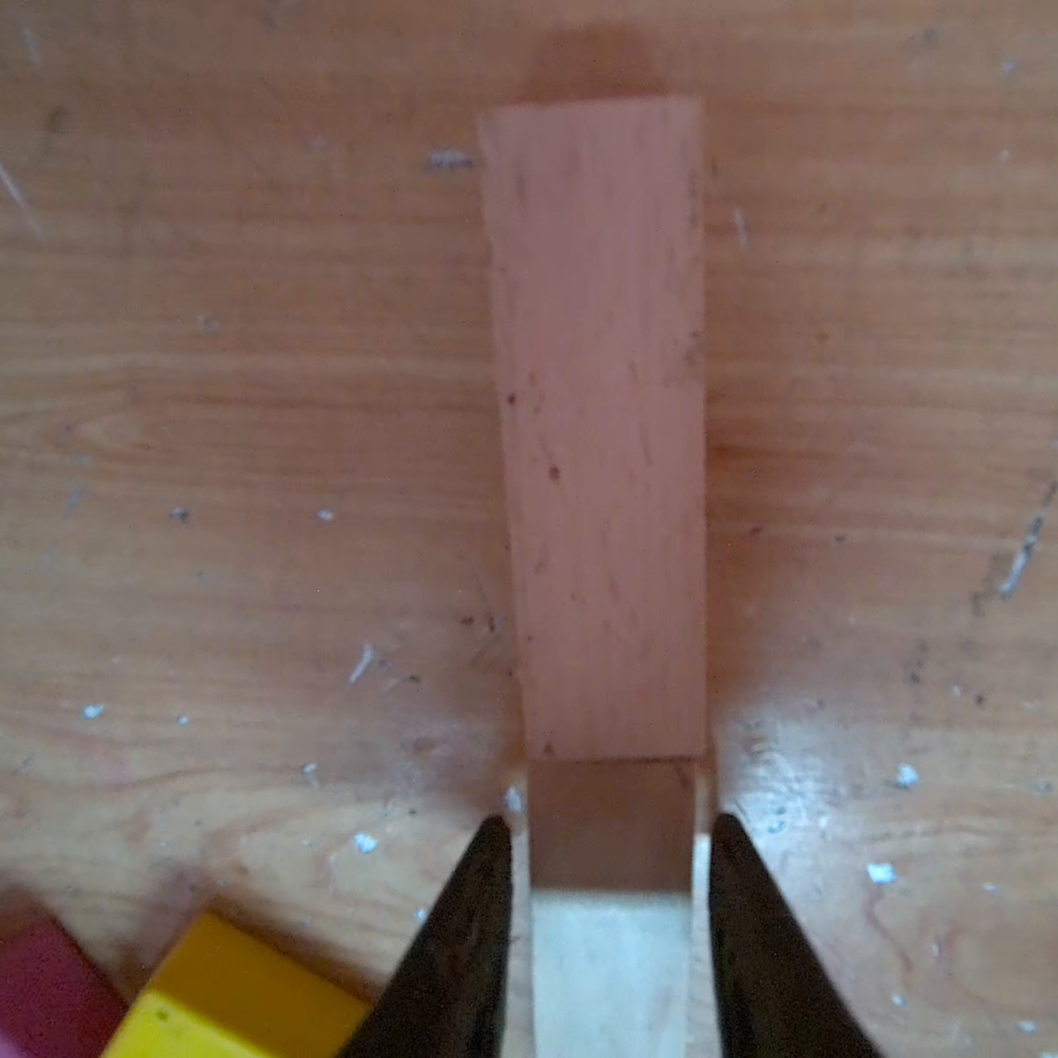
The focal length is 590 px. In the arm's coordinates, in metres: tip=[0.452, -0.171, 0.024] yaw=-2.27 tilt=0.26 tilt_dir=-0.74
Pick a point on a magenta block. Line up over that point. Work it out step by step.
Magenta block: pixel (26, 1001)
Spot straight below the gripper: (609, 846)
Offset right in the picture ≈ -0.097 m
Offset up in the picture ≈ -0.027 m
Picture right, in the arm's axes = (cos(yaw), sin(yaw)) = (cos(-2.27), sin(-2.27)) = (-0.644, -0.765)
Picture up, in the arm's axes = (-sin(yaw), cos(yaw)) = (0.765, -0.644)
Move = offset right · picture right + offset up · picture up = -0.097 · (-0.644, -0.765) + (-0.027) · (0.765, -0.644) = (0.042, 0.092) m
New position = tip + move = (0.452, -0.171) + (0.042, 0.092) = (0.494, -0.079) m
Length of the move = √(0.042² + 0.092²) = 0.101 m
Lined up before the move (within 0.02 m)? 0.101 ≥ 0.02, so no
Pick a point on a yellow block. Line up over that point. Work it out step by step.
Yellow block: pixel (231, 1001)
Spot straight below the gripper: (609, 846)
Offset right in the picture ≈ -0.062 m
Offset up in the picture ≈ -0.025 m
Picture right, in the arm's axes = (cos(yaw), sin(yaw)) = (cos(-2.27), sin(-2.27)) = (-0.644, -0.765)
Picture up, in the arm's axes = (-sin(yaw), cos(yaw)) = (0.765, -0.644)
Move = offset right · picture right + offset up · picture up = -0.062 · (-0.644, -0.765) + (-0.025) · (0.765, -0.644) = (0.021, 0.064) m
New position = tip + move = (0.452, -0.171) + (0.021, 0.064) = (0.473, -0.107) m
Length of the move = √(0.021² + 0.064²) = 0.067 m
Lined up before the move (within 0.02 m)? 0.067 ≥ 0.02, so no
